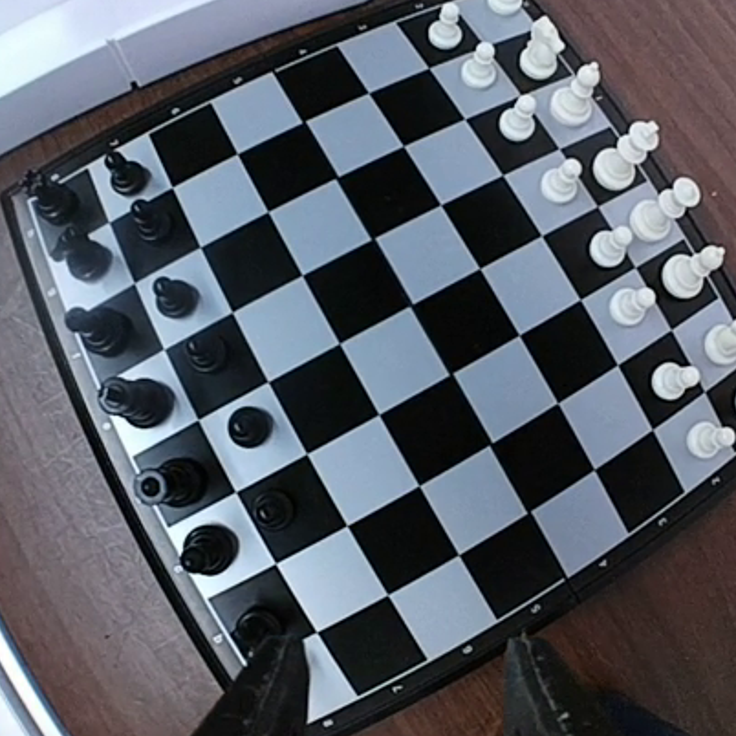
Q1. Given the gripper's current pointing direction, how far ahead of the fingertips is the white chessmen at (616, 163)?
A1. Approximately 19.9 cm.

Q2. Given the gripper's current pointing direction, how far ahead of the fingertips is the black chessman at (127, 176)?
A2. Approximately 18.5 cm.

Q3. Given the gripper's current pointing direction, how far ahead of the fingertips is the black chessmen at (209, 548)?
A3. Approximately 10.1 cm.

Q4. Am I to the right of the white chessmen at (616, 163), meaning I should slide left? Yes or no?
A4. No.

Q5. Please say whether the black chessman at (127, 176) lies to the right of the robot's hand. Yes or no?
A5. No.

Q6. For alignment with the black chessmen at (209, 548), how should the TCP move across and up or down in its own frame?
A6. Move 7.0 cm to the left and 6.9 cm down.

